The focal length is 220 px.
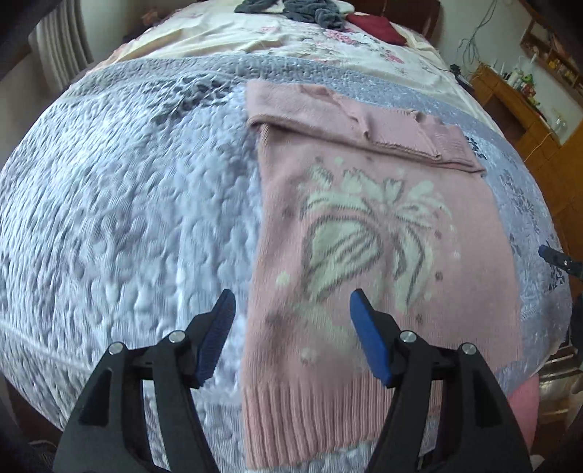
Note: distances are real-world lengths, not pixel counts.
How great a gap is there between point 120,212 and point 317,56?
59.5 cm

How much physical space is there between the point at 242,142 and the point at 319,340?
240 millimetres

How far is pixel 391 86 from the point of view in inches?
18.80

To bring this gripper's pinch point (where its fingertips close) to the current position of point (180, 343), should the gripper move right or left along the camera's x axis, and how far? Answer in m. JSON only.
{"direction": "left", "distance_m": 0.041}

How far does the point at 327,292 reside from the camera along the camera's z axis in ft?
0.58

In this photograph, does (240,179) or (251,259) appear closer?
(251,259)

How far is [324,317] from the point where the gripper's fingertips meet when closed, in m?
0.05

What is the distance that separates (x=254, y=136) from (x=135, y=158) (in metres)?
0.16

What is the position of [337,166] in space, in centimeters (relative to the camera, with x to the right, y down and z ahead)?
(5.6, -9.1, 26.5)

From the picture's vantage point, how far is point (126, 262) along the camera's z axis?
15.8 centimetres

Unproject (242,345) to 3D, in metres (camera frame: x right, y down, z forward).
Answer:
(-0.041, 0.086, 0.164)

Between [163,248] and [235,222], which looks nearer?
[163,248]

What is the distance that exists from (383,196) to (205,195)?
0.20m

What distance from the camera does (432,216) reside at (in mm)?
259

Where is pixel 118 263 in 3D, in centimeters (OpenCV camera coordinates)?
(-15.5, 2.1, 15.3)

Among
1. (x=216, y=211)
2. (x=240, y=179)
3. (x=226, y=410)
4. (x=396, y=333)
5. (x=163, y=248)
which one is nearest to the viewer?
(x=396, y=333)

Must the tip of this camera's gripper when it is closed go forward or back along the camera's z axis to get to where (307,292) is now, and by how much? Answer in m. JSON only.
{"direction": "forward", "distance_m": 0.043}

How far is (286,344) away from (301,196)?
14.1cm

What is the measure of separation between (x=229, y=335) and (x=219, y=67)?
0.47 m

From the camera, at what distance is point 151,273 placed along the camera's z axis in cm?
16.5

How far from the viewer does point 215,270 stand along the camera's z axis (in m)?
0.18

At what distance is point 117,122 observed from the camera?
241 mm

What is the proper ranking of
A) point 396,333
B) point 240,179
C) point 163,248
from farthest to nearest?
point 240,179, point 163,248, point 396,333

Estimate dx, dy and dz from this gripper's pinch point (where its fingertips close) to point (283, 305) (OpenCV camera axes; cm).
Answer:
(-0.7, 1.5, 3.4)

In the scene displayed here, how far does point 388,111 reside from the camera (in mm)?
362

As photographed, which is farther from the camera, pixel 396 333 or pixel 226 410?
pixel 226 410

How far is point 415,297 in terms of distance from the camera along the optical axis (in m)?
0.20
